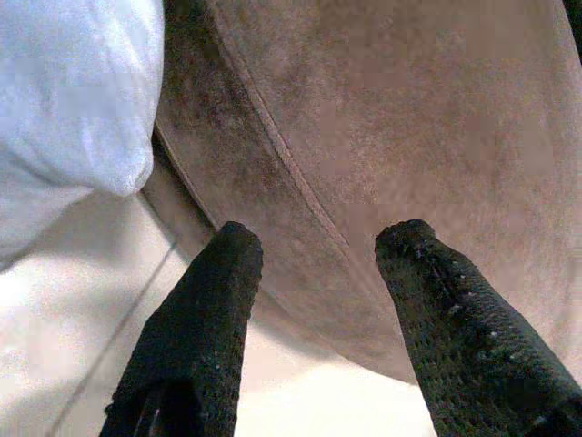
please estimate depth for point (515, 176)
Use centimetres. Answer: Approx. 23.3 cm
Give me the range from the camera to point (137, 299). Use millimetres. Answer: Approx. 465 mm
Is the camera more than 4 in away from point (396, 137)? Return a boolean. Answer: True
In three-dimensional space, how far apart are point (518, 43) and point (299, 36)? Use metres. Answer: Approx. 0.176 m
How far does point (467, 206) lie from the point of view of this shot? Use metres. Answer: Approx. 0.210 m
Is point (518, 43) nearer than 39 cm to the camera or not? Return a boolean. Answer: True
